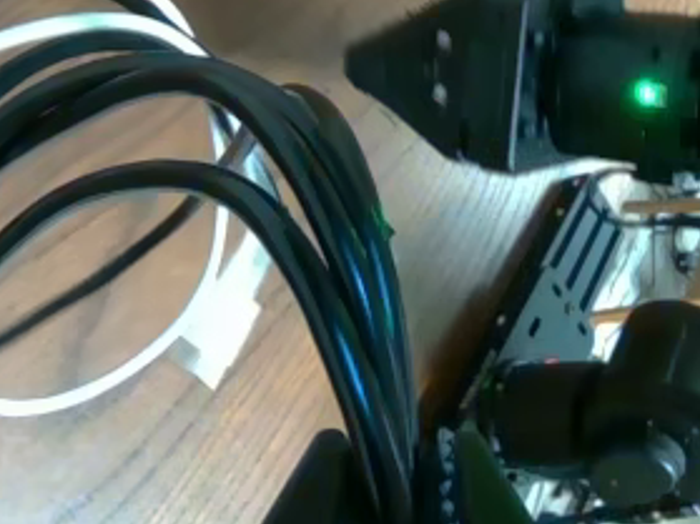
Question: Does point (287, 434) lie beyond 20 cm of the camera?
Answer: yes

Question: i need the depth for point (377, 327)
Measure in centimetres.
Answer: about 9.2 cm

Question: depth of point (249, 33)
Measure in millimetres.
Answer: about 420 mm

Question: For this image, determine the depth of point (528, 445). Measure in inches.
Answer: about 16.9 in

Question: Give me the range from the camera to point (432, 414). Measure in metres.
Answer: about 0.474 m

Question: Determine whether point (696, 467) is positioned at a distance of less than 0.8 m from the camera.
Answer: yes

